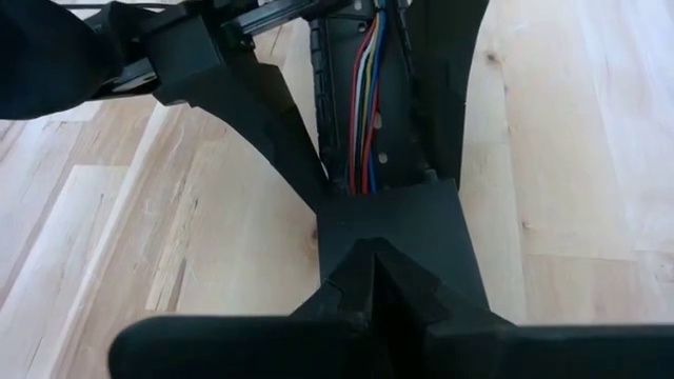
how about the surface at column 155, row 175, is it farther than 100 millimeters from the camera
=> yes
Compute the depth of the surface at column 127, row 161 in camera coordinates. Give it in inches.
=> ~7.5 inches
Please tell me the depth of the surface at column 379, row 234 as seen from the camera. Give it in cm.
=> ~11.9 centimeters
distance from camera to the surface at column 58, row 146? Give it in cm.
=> ~20.8 centimeters
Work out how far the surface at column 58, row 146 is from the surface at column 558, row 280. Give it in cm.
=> ~27.3 centimeters
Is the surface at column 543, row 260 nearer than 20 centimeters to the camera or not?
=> yes
